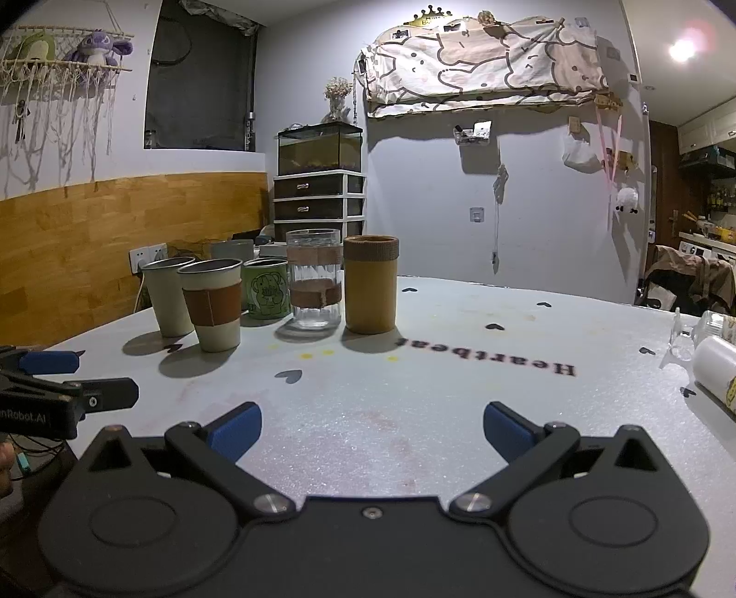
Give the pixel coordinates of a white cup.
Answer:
(717, 371)

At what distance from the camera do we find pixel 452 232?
1272 millimetres

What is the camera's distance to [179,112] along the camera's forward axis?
45.02 inches

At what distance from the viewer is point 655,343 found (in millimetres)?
372

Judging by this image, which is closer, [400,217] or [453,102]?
[453,102]

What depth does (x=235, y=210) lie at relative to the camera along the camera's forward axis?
1.456 meters

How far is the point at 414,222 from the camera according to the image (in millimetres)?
1330

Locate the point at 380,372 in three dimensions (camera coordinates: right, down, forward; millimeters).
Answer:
(13, 74, 342)

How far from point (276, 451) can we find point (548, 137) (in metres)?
1.259

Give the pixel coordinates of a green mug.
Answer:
(266, 295)

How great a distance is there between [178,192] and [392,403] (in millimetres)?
1278

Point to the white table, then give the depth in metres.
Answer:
(460, 392), 0.299 metres

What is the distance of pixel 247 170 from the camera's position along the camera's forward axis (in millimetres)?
1486

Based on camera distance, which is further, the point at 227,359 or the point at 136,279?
the point at 136,279

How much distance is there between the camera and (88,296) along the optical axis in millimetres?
874

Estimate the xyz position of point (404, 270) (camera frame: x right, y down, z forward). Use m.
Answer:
(0.150, -0.116, 1.394)

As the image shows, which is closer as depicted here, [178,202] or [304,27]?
[178,202]

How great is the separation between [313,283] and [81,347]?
15.22 inches

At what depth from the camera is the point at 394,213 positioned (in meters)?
1.359

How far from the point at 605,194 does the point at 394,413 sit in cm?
115.8
